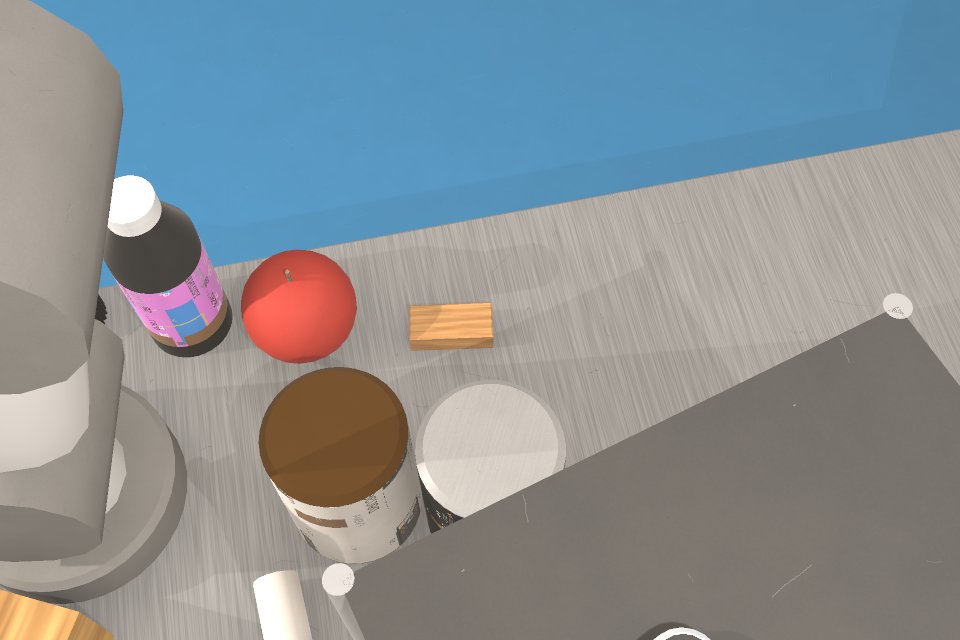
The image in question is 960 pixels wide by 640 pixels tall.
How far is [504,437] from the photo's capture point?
1.773ft

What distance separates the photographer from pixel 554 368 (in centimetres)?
67.8

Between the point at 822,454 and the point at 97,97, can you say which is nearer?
the point at 822,454

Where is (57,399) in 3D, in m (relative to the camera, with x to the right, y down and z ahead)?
(-0.178, 0.034, 0.468)

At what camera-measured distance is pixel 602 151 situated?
5.471 ft

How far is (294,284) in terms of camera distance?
0.636m

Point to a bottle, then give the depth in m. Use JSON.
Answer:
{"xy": [164, 270], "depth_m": 0.602}

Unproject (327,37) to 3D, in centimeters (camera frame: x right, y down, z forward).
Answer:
(-24.5, -45.5, 178.2)

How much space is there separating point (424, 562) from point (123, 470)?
0.348 m

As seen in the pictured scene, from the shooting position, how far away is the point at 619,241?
2.361ft

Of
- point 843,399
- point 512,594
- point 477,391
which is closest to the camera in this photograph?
point 512,594

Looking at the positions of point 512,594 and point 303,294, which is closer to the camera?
point 512,594

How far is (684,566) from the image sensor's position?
0.311 meters

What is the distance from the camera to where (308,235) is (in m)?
1.608

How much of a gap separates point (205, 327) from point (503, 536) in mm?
394

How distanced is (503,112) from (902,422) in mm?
1422

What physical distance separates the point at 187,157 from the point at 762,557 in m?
1.495

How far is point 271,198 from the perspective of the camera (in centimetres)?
163.9

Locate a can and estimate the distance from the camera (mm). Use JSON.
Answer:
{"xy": [484, 448], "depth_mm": 538}
